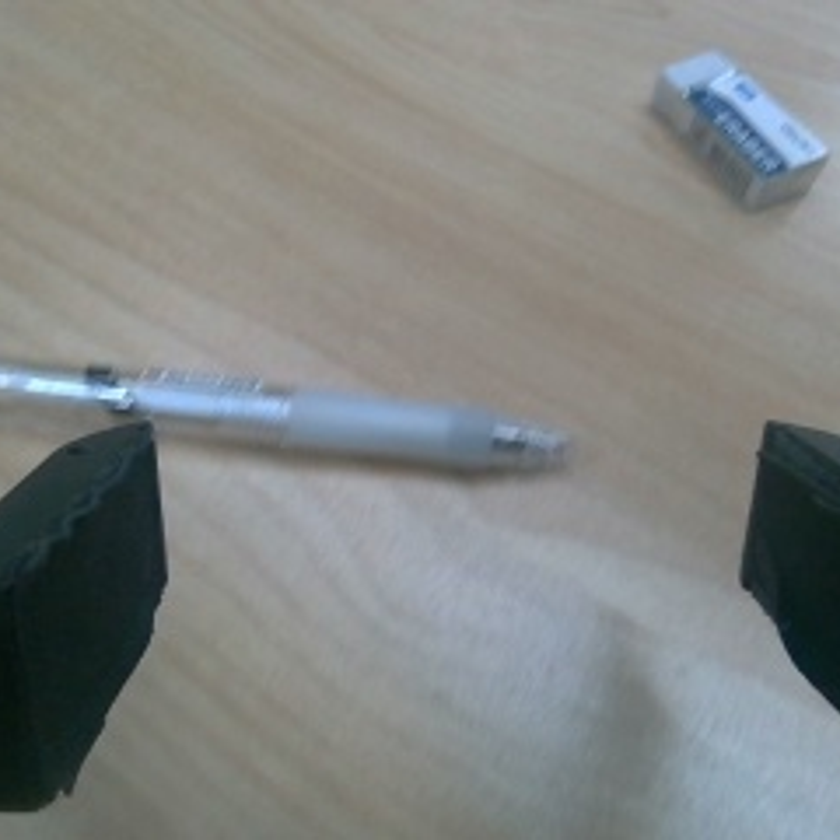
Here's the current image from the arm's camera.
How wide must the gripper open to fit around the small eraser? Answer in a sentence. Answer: The small eraser is approximately 0.020 metres in width.
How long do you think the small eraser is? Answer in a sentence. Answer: End to end, the small eraser spans about 0.045 metres.
